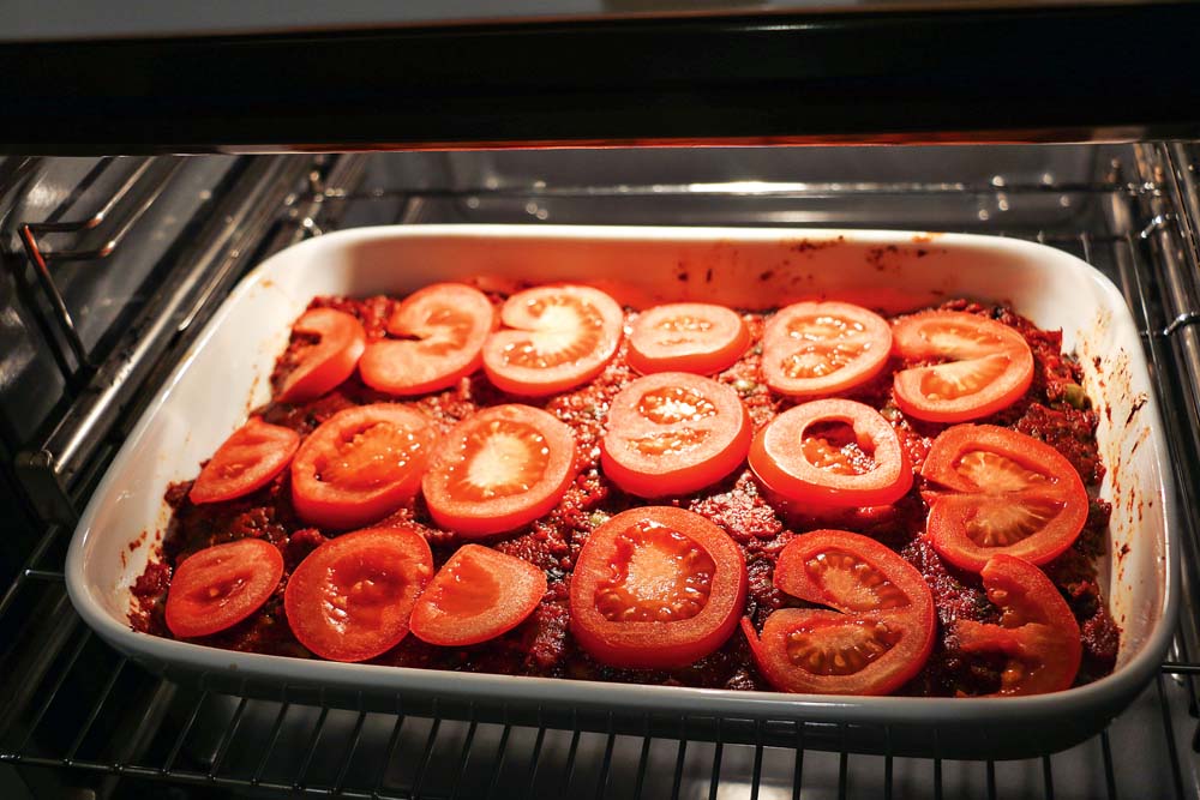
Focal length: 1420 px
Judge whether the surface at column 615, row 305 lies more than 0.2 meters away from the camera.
yes
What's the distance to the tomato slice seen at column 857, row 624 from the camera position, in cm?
42.9 centimeters from the camera.
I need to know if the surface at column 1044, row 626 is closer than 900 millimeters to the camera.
yes
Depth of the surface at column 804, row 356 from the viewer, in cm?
I'd estimate 52.3 centimeters.
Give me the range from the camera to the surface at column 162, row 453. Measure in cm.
50.2 centimeters.
